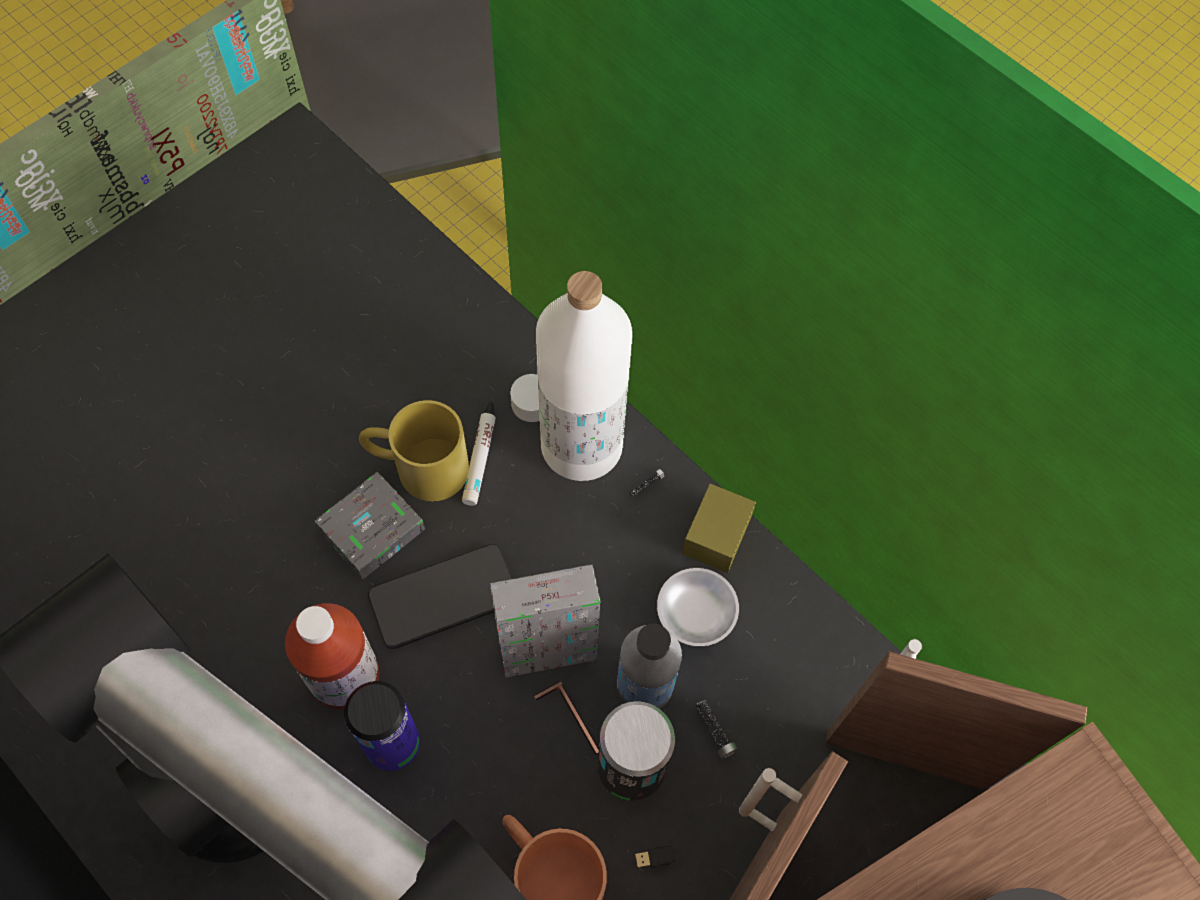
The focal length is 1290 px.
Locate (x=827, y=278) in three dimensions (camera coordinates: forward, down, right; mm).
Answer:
(1568, -209, 278)

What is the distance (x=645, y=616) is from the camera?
1.30 m

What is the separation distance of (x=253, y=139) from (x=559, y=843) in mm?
908

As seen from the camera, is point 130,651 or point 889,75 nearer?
point 130,651

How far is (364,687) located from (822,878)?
460 millimetres

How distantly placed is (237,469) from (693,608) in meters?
0.50

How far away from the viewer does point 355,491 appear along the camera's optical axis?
132.5 centimetres

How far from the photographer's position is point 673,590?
130.4cm

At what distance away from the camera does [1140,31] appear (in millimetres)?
2868

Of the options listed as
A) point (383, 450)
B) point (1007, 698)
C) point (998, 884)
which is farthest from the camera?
point (383, 450)

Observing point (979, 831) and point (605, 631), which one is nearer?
point (979, 831)

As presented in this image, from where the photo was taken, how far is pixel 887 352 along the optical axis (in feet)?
5.17

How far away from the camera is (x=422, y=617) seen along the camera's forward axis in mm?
1288

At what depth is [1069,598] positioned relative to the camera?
1630 mm

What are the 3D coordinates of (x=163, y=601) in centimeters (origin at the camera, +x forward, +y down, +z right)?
(129.8, 15.3, -44.1)

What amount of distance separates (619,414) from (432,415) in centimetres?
20.2

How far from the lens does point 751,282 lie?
67.45 inches
